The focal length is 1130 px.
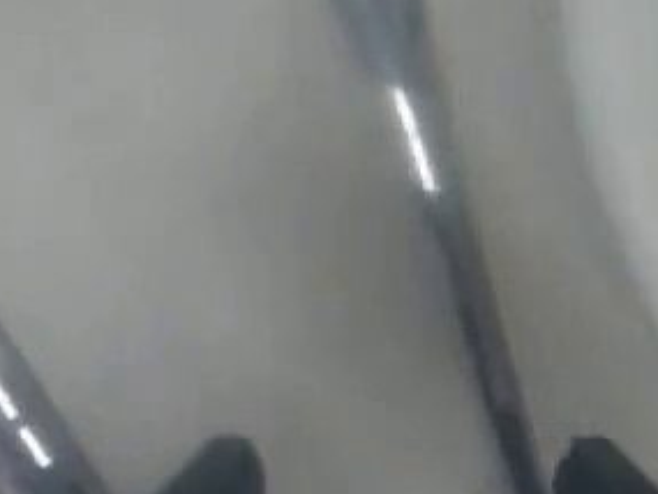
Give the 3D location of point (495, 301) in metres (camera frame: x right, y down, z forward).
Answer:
(0.024, 0.008, 0.159)

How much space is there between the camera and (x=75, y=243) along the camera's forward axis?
6.47 inches

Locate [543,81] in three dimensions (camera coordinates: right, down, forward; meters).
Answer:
(0.030, -0.023, 0.159)

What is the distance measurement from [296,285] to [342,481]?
1.13 inches

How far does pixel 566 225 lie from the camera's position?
158mm

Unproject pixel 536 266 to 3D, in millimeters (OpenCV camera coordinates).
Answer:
(29, 3, 159)

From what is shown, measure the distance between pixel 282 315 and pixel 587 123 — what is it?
2.01 inches

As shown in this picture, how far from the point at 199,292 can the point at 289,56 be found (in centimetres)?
3.6

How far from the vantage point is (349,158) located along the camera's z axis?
0.530 ft

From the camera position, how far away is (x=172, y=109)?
0.163 metres

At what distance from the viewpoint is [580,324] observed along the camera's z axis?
0.519ft

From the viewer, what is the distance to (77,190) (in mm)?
164

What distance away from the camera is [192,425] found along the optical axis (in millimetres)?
163

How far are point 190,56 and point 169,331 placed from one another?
3.9 cm

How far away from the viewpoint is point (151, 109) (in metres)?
0.164

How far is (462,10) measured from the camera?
0.525 feet

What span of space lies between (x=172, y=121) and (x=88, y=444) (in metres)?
0.047
